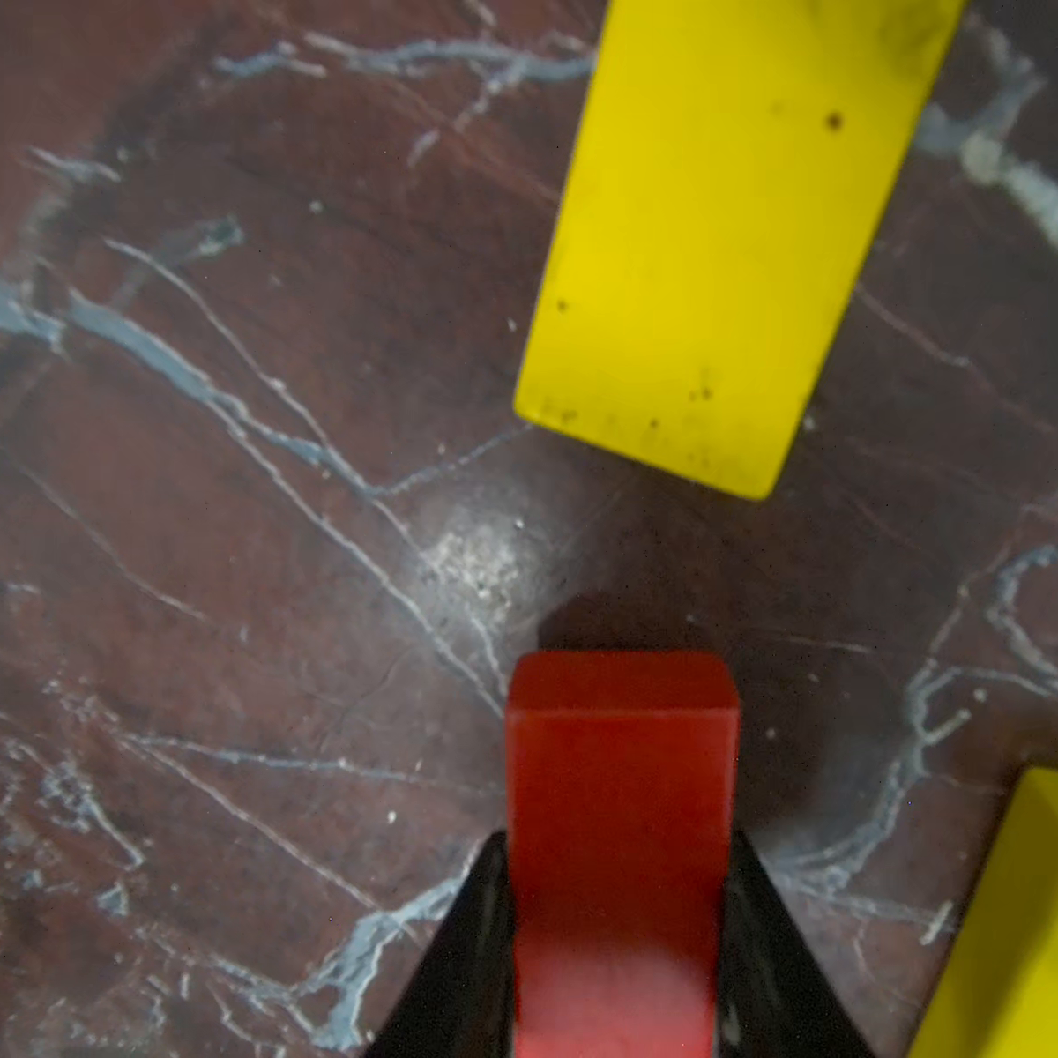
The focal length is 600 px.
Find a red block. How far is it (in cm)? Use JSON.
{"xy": [622, 725], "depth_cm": 7.2}
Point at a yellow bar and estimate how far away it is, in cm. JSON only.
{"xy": [751, 112], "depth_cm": 5.4}
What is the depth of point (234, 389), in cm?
8.3
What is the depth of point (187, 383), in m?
0.084
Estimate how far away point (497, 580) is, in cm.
8.8
